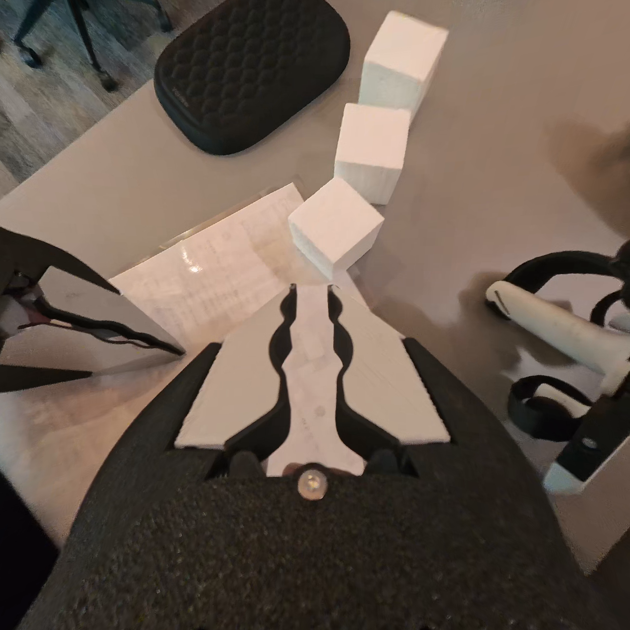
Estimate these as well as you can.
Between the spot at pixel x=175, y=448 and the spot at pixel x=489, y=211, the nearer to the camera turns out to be the spot at pixel x=175, y=448.
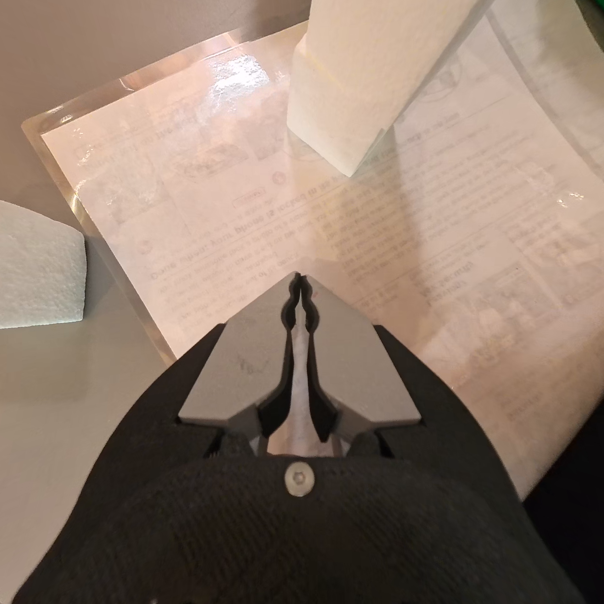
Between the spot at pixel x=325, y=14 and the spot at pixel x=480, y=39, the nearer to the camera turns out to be the spot at pixel x=325, y=14.
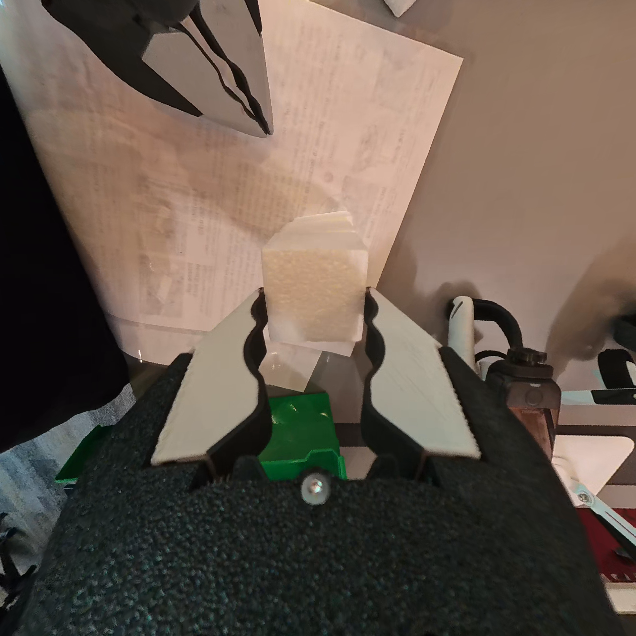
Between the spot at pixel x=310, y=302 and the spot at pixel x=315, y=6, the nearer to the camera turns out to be the spot at pixel x=310, y=302.
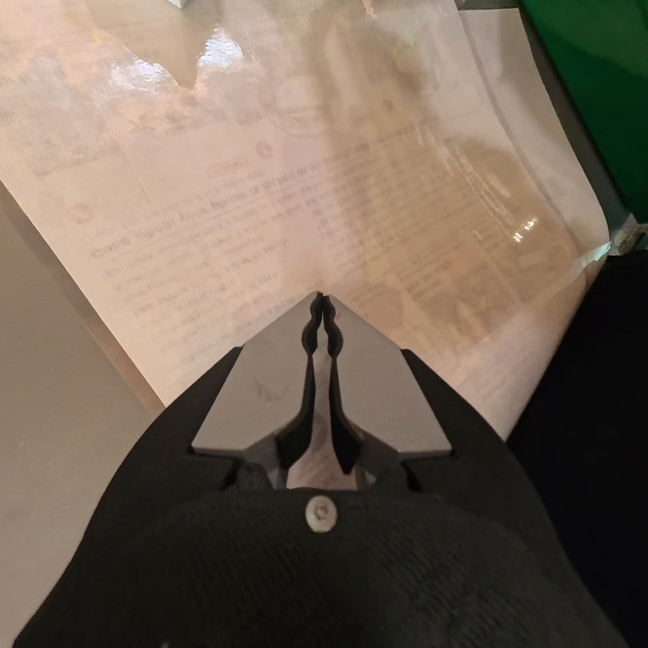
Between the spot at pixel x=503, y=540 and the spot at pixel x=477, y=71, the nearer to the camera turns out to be the spot at pixel x=503, y=540.
